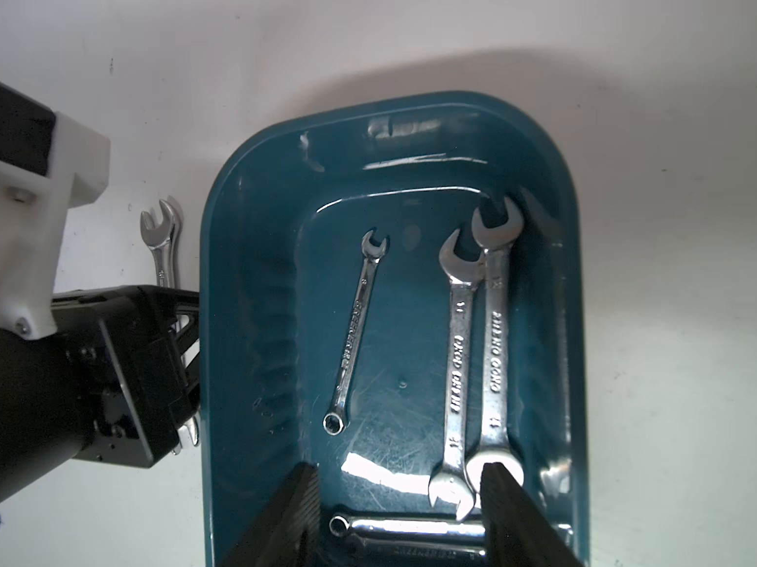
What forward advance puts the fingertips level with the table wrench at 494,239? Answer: 10.7 cm
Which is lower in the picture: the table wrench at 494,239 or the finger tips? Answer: the finger tips
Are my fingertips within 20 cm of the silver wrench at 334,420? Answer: yes
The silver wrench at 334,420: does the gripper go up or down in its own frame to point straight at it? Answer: down
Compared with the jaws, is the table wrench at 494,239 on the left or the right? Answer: right
